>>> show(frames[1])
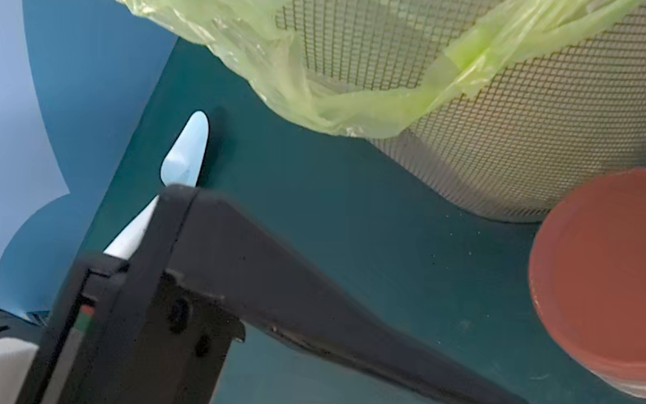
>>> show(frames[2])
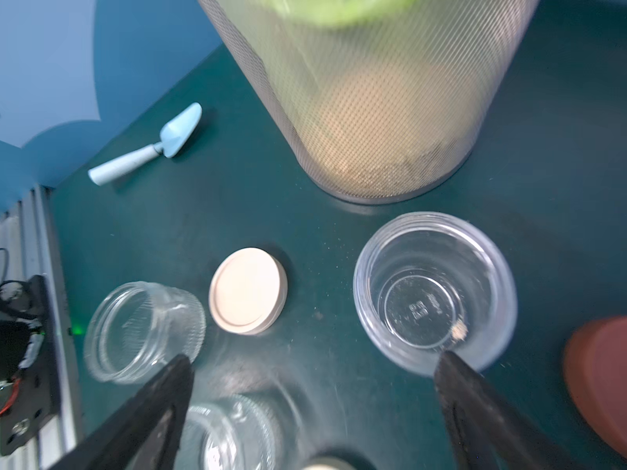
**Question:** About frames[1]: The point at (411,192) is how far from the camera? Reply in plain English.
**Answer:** The depth at the point at (411,192) is 440 mm.

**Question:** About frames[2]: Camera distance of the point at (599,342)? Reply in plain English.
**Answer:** The distance between the camera and the point at (599,342) comes out to 186 mm.

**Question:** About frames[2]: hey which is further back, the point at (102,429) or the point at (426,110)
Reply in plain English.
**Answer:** Between the point at (426,110) and the point at (102,429), the one that lies farther from the camera is the point at (426,110).

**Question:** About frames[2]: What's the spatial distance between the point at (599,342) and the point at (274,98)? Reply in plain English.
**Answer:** A straight line from the point at (599,342) to the point at (274,98) would be 281 mm long.

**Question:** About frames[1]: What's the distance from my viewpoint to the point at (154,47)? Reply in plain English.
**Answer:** The point at (154,47) appears at a camera distance of 729 mm.

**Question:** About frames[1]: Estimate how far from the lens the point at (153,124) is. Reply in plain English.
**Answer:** Along the camera's viewing axis, the point at (153,124) is 688 mm out.

